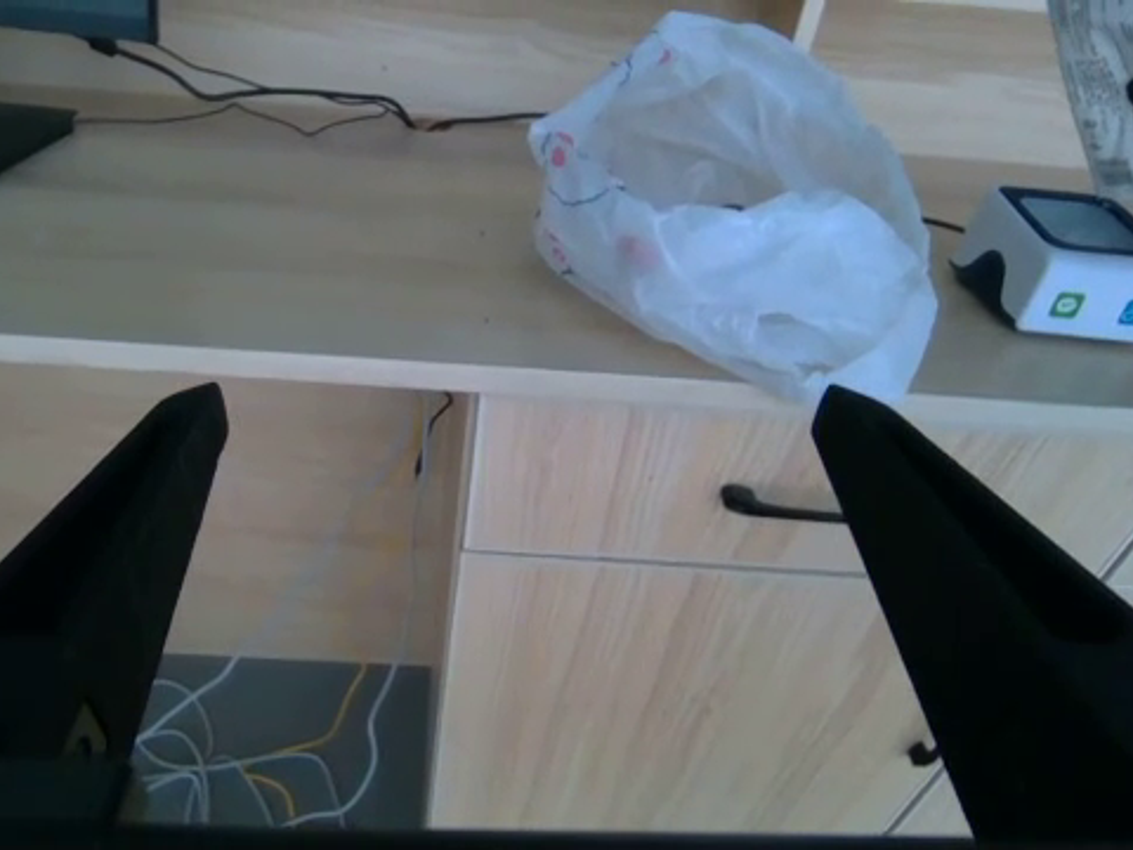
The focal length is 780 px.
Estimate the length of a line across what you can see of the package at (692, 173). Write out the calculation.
Actual size ≈ 23.5 cm
Opposite edges: (558, 111), (930, 285)
Apparent size = √((930 - 558)² + (285 - 111)²) = 411 px
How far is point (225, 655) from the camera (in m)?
1.386
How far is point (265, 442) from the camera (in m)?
1.086
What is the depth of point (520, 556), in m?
0.539
